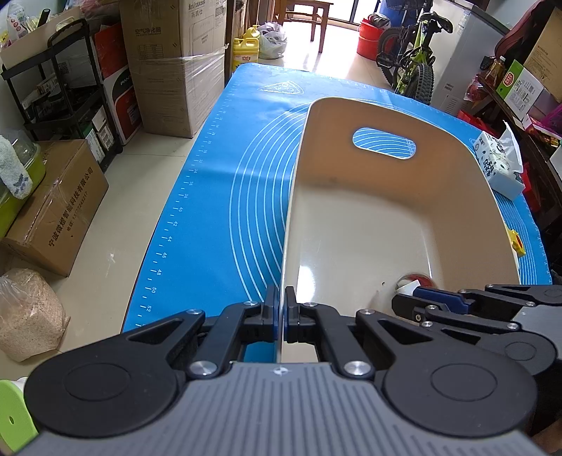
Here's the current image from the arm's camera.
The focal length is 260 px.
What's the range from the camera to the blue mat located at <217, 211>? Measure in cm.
The depth is 28.6 centimetres.
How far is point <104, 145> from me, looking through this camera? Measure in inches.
Estimated at 31.5 inches.
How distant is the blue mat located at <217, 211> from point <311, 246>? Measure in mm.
My estimate is 110 millimetres.
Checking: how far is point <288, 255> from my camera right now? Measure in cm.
I'd say 26.4 centimetres.
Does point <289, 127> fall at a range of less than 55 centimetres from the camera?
Yes.
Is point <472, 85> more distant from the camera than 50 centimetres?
Yes.
